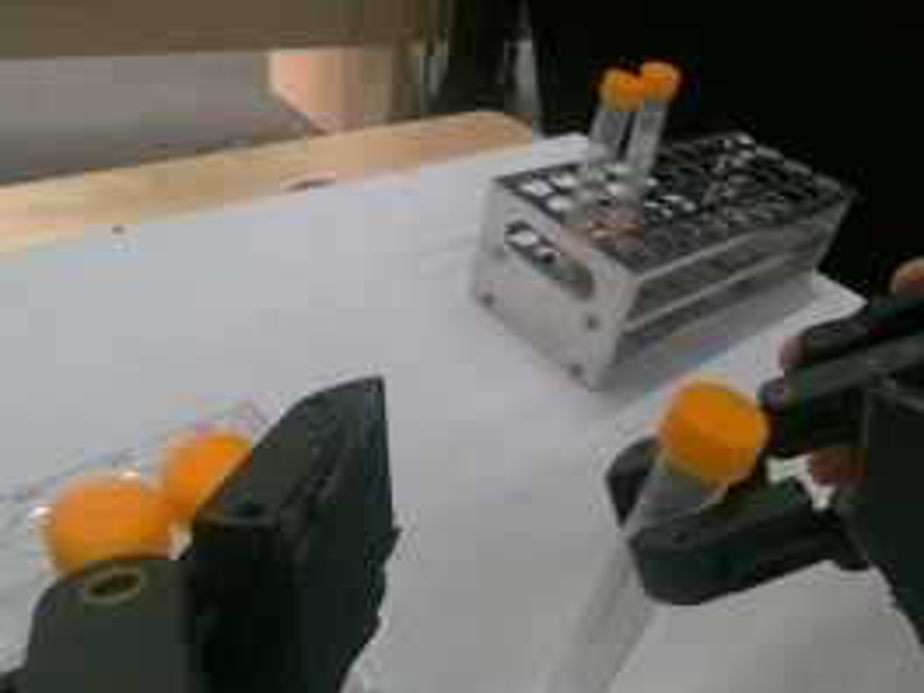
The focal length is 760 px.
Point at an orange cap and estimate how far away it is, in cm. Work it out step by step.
Position in the image: (712, 428)
Edges: (668, 411), (759, 456)
Size in pixels = sqrt((759 - 668)^2 + (456 - 411)^2) = 102 px
Actual size ≈ 2.1 cm
Distance from the camera = focal length * actual size / size in pixels = 760 * 2.1 / 102 = 15.6 cm
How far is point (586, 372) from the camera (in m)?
0.399
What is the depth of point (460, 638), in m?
0.278
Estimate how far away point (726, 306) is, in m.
0.461
